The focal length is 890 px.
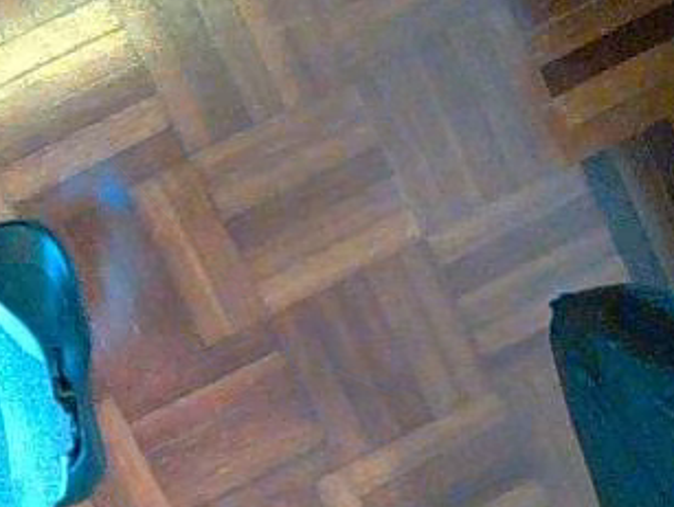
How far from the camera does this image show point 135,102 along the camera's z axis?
599mm

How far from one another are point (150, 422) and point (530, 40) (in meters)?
0.384

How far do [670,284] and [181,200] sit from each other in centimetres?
36.5

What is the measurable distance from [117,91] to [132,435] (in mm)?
247

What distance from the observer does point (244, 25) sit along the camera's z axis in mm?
603

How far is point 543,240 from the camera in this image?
0.656 meters

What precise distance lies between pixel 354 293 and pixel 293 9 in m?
0.203

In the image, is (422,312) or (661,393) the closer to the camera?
(661,393)

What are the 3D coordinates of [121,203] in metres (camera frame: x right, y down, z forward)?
(-0.152, -0.035, 0.607)

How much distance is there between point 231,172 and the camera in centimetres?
61.5

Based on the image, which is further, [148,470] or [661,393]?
[148,470]

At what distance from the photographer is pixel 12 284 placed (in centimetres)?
55.7

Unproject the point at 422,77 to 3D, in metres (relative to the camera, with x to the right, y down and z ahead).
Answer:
(0.058, -0.123, 0.627)

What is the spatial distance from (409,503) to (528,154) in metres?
0.273

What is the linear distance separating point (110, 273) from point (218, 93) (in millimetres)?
147

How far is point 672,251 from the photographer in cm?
67.2

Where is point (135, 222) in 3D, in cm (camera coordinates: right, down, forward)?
(-14.3, -2.1, 61.0)

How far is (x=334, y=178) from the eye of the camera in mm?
627

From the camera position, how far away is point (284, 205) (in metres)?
0.623

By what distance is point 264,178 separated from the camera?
61.9 cm
